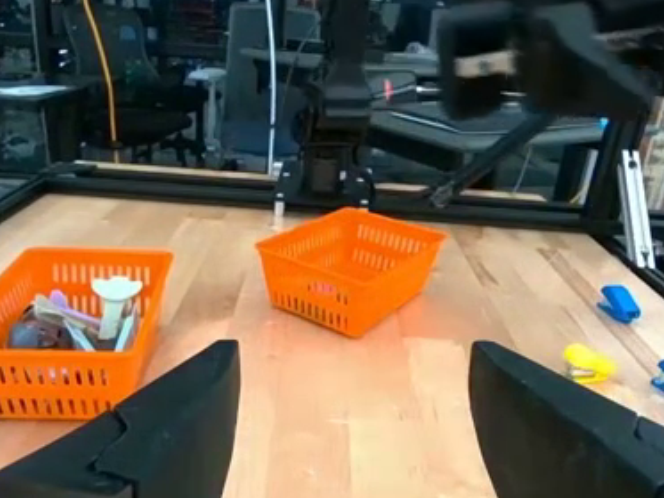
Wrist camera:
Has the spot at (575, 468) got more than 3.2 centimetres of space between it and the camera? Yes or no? Yes.
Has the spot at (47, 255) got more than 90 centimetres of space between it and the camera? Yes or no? No.
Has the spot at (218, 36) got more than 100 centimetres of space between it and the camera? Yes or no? Yes.
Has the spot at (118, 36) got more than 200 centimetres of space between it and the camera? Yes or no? Yes.
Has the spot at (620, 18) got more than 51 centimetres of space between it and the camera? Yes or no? No.
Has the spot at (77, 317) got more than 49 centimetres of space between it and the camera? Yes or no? No.
